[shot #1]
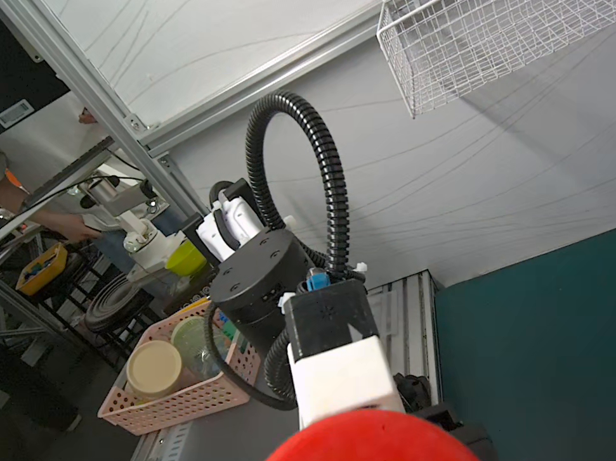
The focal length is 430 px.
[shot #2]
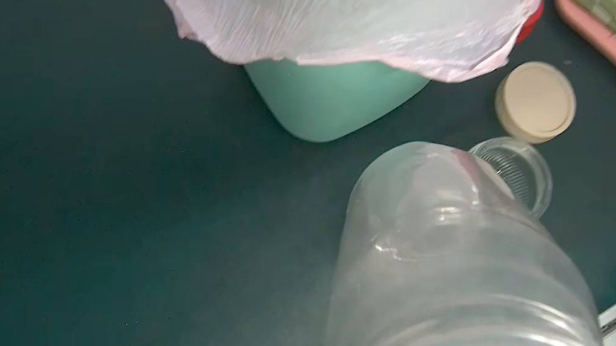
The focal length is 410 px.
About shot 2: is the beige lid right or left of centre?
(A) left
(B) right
B
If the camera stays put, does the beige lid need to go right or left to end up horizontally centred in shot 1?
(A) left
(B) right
B
